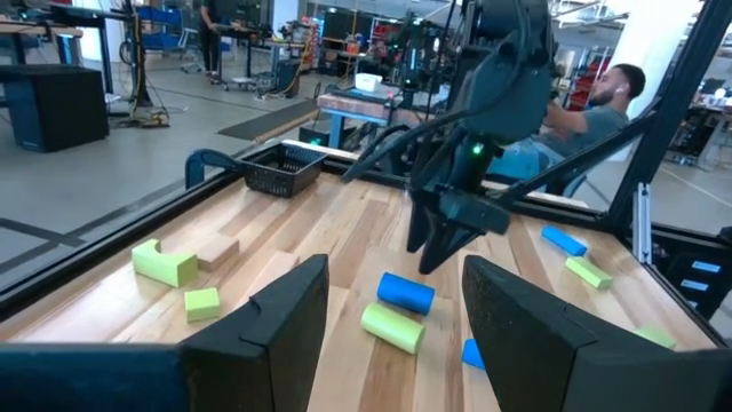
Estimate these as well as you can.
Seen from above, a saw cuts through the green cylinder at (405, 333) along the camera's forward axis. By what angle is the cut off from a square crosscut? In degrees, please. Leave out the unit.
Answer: 32
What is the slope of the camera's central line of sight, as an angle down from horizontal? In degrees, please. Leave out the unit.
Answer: 23
